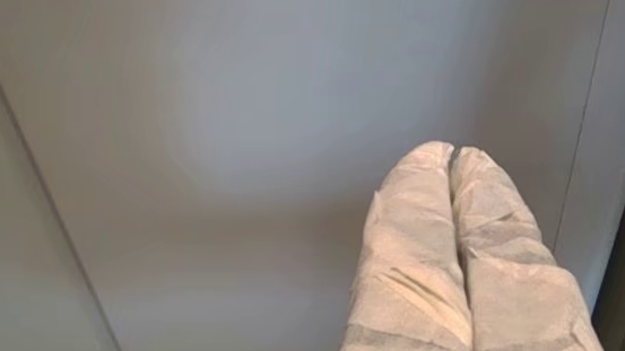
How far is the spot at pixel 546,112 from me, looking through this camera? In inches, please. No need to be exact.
25 in
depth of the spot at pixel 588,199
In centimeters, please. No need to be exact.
71 cm
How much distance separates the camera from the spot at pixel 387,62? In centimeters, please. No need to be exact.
57 cm
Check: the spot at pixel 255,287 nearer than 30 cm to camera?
No
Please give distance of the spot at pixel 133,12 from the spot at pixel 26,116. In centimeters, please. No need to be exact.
12 cm
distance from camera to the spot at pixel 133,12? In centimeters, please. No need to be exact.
52 cm
